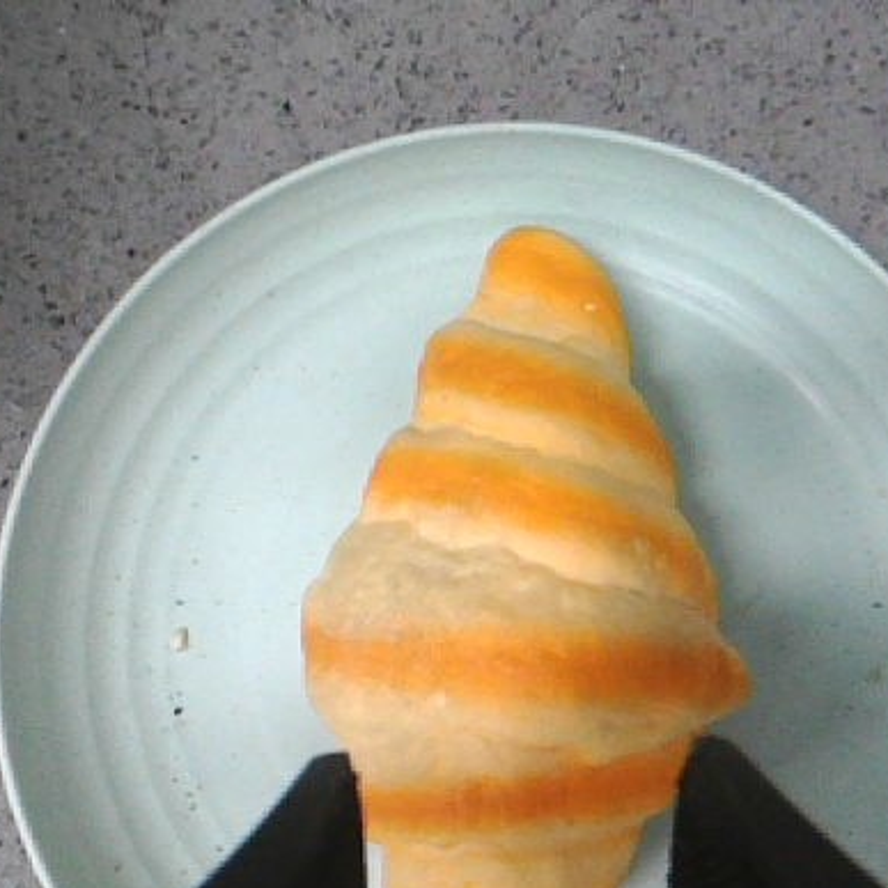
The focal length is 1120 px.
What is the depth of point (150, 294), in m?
0.227
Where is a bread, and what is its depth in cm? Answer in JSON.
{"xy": [522, 664], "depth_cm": 19.0}
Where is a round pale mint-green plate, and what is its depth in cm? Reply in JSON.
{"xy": [205, 446], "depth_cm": 24.3}
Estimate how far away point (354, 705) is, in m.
0.201
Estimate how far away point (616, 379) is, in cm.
22.3
